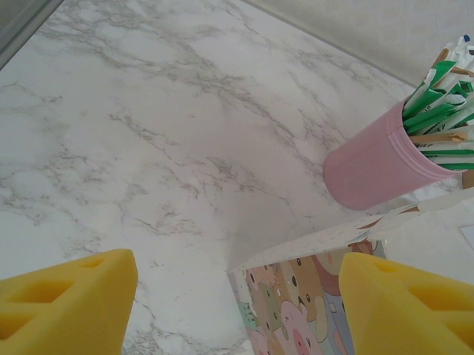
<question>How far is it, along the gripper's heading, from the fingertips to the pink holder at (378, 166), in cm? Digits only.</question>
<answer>24.6</answer>
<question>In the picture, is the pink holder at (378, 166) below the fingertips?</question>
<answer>no</answer>
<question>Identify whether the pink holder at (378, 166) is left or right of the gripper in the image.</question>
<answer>right</answer>
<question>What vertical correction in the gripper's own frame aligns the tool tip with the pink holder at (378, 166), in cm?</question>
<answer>down by 8.7</answer>
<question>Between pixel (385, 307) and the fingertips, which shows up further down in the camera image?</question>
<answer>pixel (385, 307)</answer>
